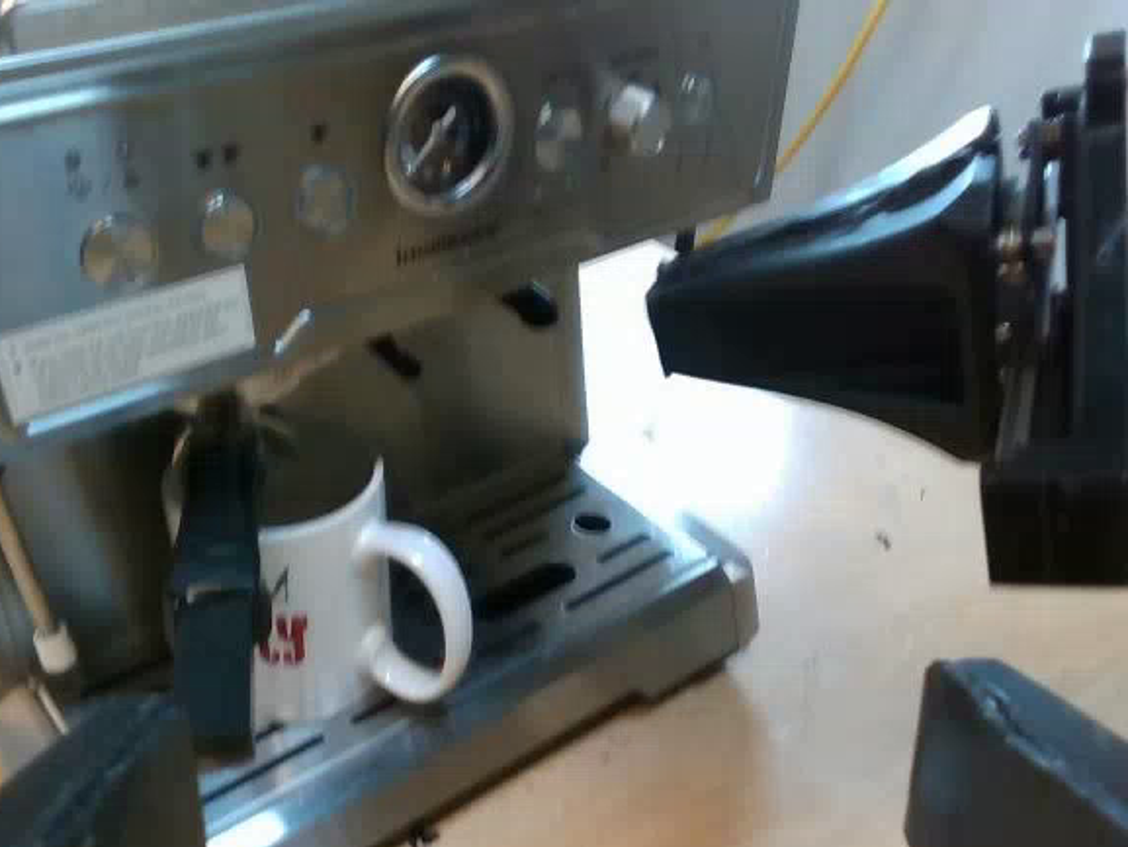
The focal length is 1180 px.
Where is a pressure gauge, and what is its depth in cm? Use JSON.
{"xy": [448, 141], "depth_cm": 35.7}
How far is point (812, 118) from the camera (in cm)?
147.2
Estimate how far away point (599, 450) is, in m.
0.626
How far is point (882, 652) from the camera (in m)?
0.588
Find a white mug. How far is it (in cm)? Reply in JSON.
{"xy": [331, 650], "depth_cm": 44.8}
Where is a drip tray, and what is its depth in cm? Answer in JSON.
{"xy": [605, 607], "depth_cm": 52.4}
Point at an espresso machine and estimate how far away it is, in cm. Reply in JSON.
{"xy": [161, 206], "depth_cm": 30.5}
